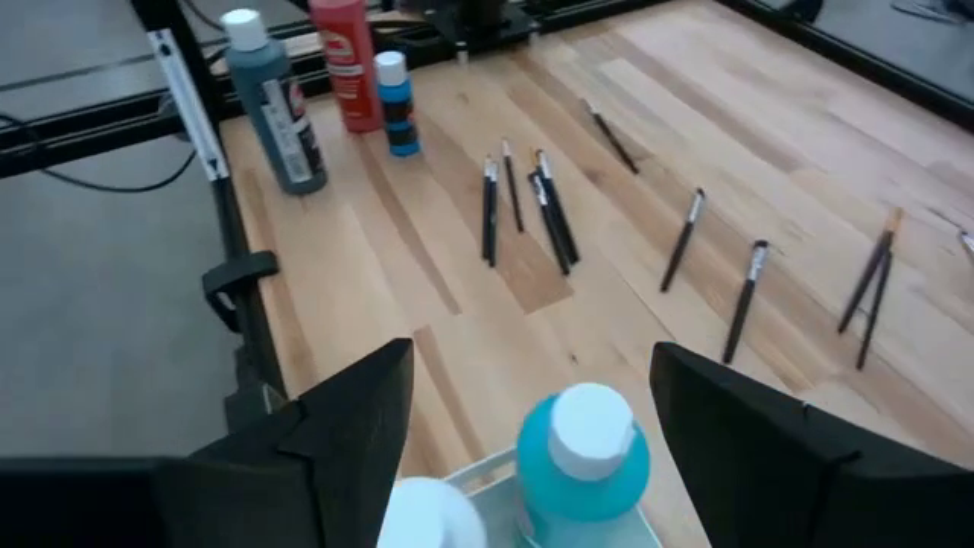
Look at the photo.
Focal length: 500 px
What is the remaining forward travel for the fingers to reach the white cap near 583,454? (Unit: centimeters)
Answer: Around 3.0 cm forward.
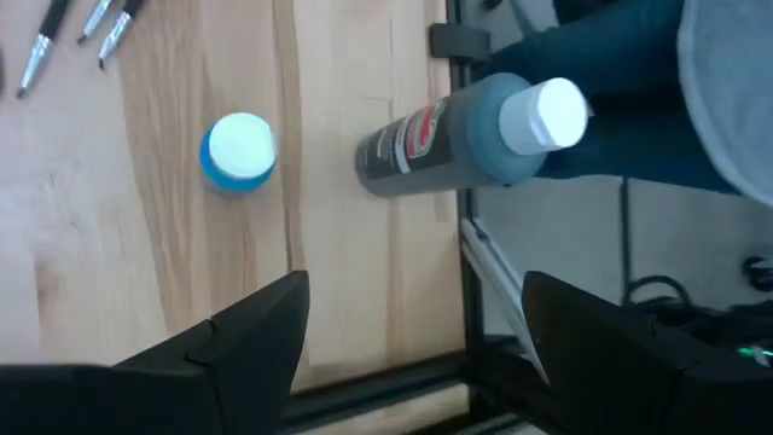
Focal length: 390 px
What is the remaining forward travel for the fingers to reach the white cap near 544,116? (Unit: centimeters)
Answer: Around 5.6 cm forward.
